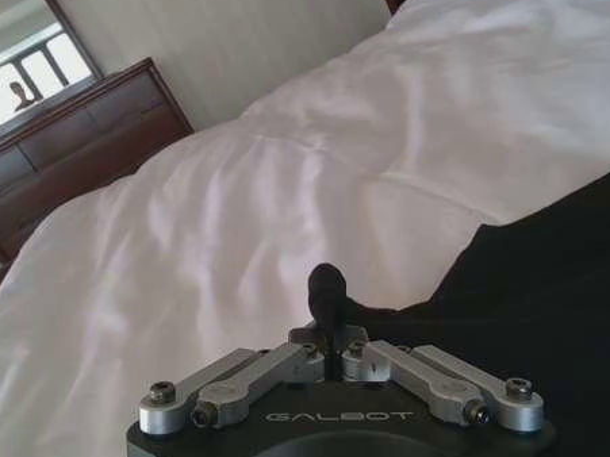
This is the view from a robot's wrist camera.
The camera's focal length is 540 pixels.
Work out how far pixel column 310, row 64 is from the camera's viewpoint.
11.2ft

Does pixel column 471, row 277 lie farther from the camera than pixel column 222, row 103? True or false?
false

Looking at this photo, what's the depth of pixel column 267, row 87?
11.0ft

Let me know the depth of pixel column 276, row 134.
2.7ft

